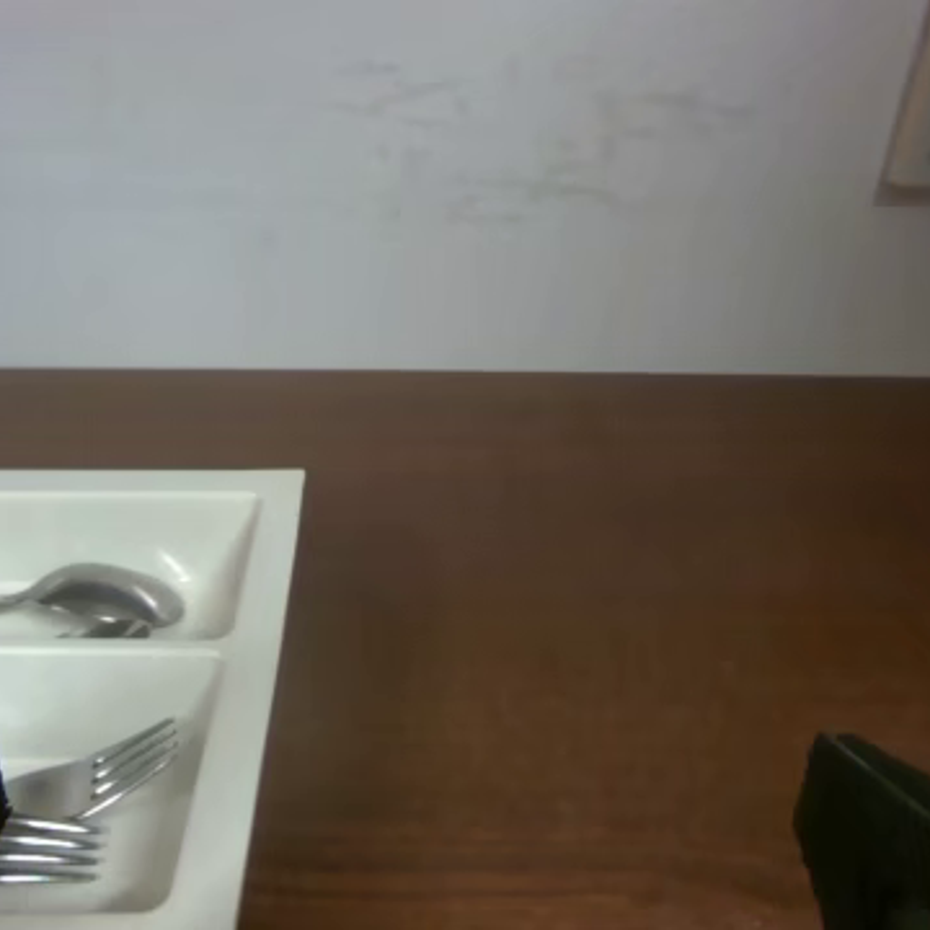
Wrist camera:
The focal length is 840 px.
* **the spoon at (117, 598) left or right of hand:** Left
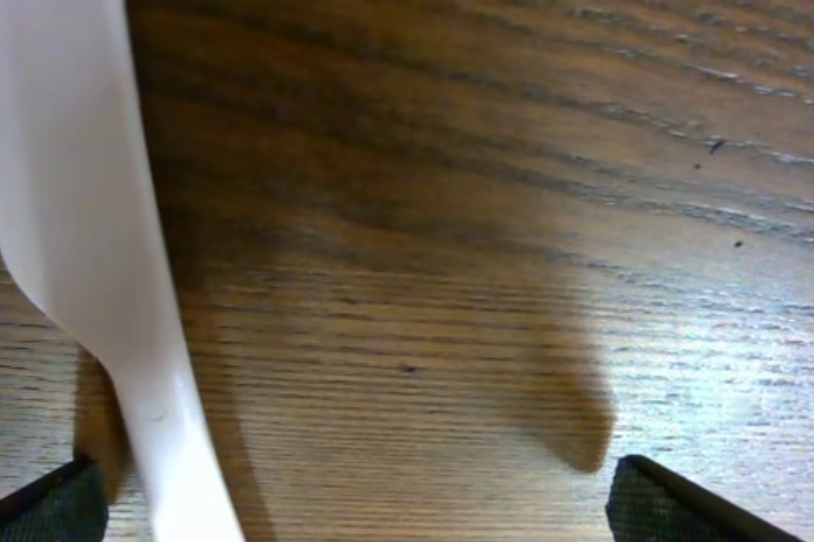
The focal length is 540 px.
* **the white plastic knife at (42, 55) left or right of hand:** Left
